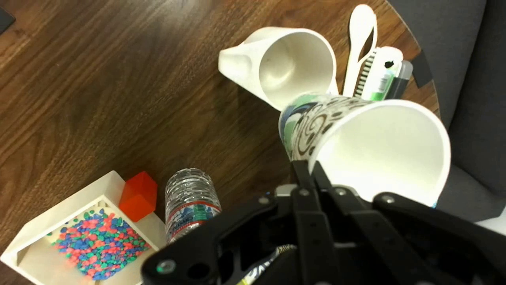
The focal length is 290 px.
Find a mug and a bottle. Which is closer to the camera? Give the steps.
Mug: at (280, 64), depth ≈ 37.1 cm
Bottle: at (192, 202), depth ≈ 30.9 cm
Depths: 30.9 < 37.1
Closer: bottle
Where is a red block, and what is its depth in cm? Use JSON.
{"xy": [137, 202], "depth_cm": 33.4}
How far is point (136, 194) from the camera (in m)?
0.331
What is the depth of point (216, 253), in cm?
9.3
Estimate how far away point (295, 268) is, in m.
0.086
